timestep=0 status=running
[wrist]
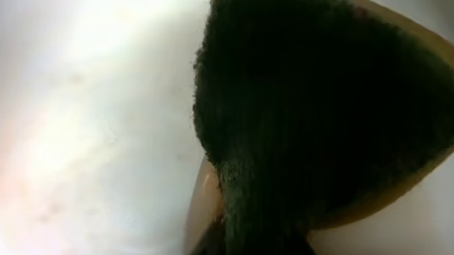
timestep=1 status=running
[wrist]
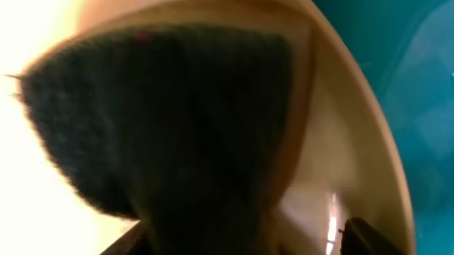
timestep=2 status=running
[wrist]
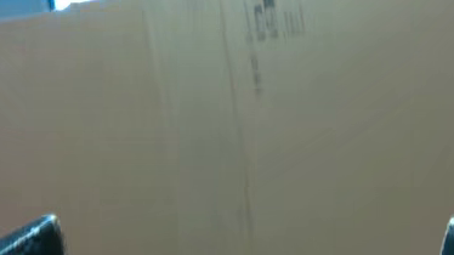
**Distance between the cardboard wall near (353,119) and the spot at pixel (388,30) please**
0.167 m

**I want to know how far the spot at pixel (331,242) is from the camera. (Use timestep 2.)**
0.740 m

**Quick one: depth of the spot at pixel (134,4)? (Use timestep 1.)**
0.093 m

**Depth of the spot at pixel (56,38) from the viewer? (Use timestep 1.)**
0.099 m

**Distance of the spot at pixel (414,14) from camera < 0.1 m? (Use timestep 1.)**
Yes

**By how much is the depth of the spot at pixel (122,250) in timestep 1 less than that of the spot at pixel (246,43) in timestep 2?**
0.643 m

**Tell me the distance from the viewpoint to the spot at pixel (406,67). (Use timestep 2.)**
0.662 m

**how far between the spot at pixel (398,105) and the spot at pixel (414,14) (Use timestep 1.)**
0.022 m

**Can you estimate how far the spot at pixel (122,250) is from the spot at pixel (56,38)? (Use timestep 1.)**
0.055 m

